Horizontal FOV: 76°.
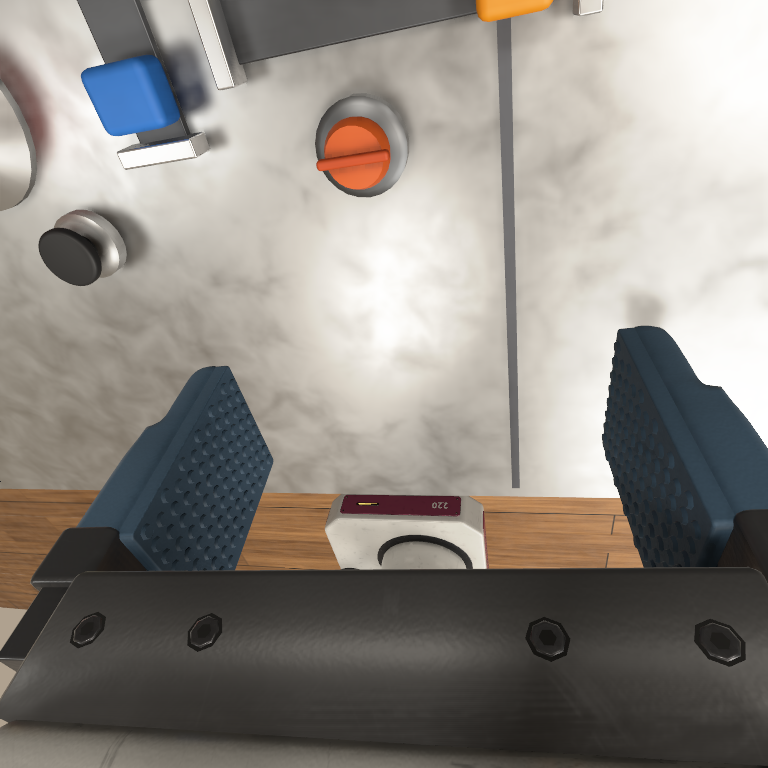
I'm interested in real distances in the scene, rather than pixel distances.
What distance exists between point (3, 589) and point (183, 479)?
4508 mm

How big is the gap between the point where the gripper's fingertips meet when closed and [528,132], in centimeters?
35.6

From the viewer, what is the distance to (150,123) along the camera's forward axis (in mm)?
400

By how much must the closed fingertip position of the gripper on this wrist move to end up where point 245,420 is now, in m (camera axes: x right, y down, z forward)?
(-0.048, 0.005, 0.004)

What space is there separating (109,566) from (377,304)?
0.452 meters

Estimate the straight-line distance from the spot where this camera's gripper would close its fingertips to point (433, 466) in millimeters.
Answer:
549

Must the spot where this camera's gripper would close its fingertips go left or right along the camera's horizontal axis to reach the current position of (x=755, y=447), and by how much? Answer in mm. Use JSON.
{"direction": "right", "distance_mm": 50}

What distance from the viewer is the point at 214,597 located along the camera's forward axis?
0.068 m

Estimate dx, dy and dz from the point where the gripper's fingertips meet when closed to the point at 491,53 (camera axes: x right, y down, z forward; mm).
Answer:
(72, -255, 237)

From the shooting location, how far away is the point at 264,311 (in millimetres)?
551

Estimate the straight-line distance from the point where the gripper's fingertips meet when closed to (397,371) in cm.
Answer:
44.3

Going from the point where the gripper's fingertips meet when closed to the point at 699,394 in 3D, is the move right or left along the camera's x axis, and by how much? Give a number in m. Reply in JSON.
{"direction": "right", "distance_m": 0.048}

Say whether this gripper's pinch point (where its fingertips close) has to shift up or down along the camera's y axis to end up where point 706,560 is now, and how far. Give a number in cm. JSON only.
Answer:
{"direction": "down", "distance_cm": 2.2}

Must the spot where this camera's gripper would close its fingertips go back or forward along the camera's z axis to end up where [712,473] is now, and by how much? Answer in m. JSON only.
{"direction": "back", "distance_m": 0.054}

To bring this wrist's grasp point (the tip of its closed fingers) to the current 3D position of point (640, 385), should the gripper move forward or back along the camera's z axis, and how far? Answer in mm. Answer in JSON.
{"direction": "back", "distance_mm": 33}

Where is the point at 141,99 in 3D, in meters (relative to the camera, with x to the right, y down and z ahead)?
(-0.193, -0.226, 0.389)

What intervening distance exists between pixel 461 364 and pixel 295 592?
0.498 m

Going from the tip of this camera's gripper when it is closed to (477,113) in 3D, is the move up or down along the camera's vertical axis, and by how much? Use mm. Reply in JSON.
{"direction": "up", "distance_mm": 224}

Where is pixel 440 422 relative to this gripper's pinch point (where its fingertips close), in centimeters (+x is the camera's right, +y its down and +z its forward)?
(6.2, 4.3, 48.2)

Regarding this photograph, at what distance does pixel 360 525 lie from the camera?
1049 mm
